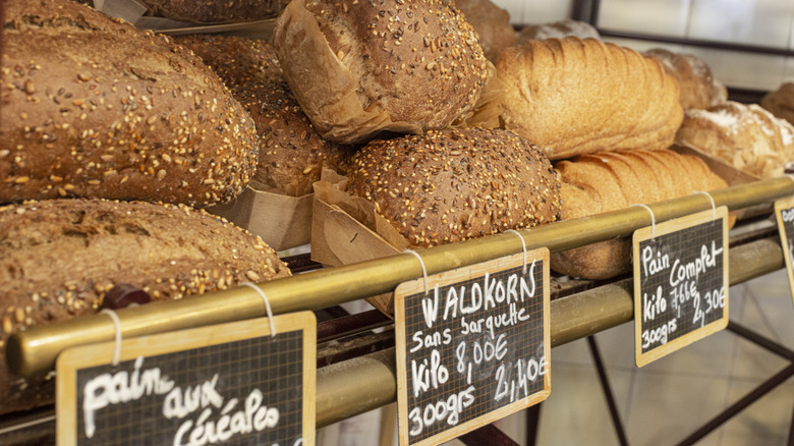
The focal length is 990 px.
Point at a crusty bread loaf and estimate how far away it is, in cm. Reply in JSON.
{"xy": [581, 98], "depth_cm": 101.5}
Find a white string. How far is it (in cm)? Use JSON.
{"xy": [117, 334], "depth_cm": 59.2}
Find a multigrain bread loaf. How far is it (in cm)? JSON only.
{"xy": [456, 183], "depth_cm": 81.1}
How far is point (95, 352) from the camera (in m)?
0.584
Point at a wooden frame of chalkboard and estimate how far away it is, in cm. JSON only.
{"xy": [679, 283], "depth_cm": 94.3}
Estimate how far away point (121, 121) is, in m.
0.695
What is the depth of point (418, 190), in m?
0.804
